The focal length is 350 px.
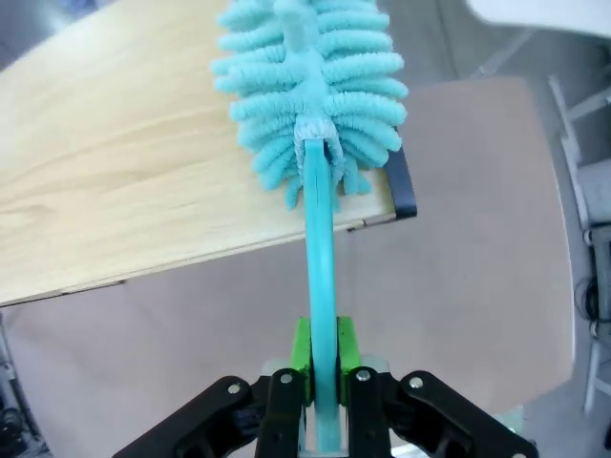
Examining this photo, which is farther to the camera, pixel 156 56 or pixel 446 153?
pixel 446 153

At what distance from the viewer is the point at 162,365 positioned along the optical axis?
57.3cm

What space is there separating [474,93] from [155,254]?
51.4 cm

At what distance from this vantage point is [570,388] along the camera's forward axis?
112.5cm

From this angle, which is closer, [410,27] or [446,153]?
[446,153]

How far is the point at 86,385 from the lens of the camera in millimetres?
610

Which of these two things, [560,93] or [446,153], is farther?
[560,93]

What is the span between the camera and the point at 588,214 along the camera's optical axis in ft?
3.715

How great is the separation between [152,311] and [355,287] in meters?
0.354

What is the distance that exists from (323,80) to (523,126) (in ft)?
1.629

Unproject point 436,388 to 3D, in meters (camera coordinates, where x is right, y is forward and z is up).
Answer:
(0.043, 0.094, -0.046)

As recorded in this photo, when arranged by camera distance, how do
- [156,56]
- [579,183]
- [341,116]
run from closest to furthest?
[341,116]
[156,56]
[579,183]

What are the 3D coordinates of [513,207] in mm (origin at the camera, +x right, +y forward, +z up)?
(332, 463, 48)

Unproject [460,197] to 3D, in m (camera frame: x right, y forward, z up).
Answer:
(0.245, 0.479, 0.061)

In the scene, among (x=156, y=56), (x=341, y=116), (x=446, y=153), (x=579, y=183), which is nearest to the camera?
(x=341, y=116)

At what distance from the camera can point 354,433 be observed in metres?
0.079

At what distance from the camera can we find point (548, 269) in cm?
45.0

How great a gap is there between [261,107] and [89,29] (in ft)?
0.703

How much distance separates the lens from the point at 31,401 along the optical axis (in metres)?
0.651

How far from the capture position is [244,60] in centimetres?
12.7

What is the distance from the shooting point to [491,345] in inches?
18.59

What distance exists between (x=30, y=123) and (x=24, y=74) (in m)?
0.059

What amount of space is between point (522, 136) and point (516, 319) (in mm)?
288
